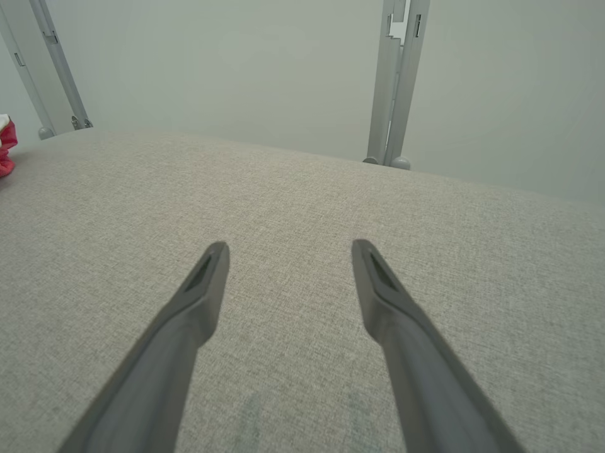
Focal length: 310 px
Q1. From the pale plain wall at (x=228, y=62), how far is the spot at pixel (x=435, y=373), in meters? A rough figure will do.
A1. 0.79 m

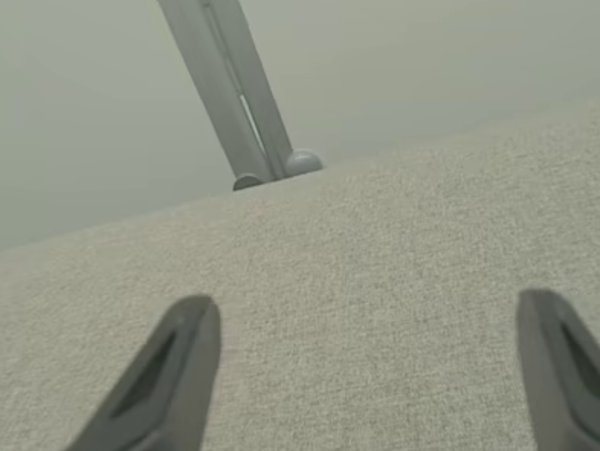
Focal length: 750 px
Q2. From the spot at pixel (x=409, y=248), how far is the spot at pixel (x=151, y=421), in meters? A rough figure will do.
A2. 0.28 m

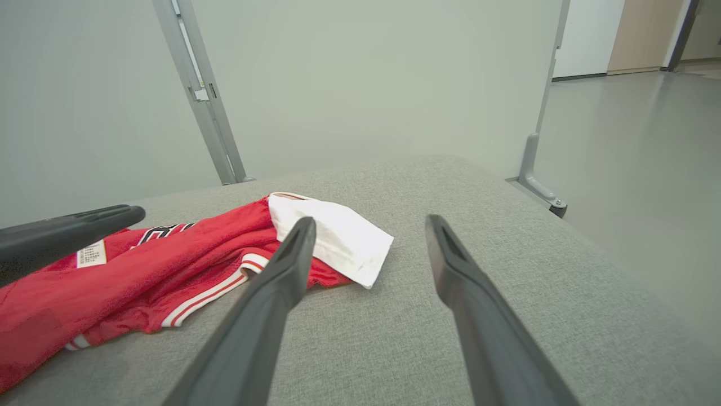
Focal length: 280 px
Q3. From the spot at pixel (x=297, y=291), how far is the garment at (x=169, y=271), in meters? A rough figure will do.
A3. 0.23 m

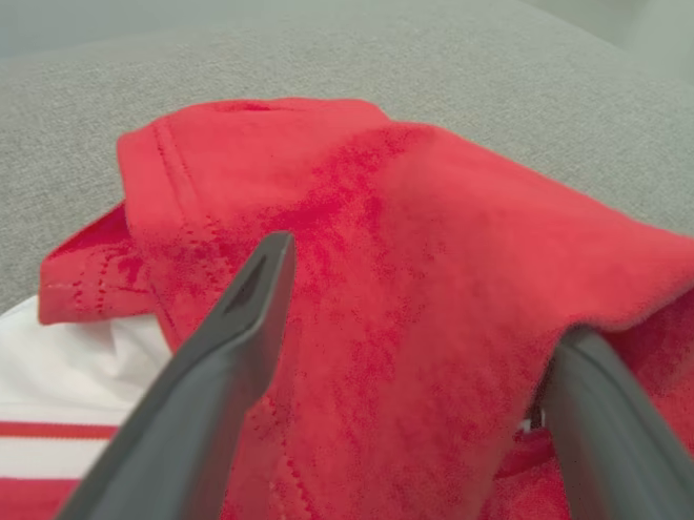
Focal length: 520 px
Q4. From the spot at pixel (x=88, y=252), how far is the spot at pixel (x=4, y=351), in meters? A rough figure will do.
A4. 0.04 m

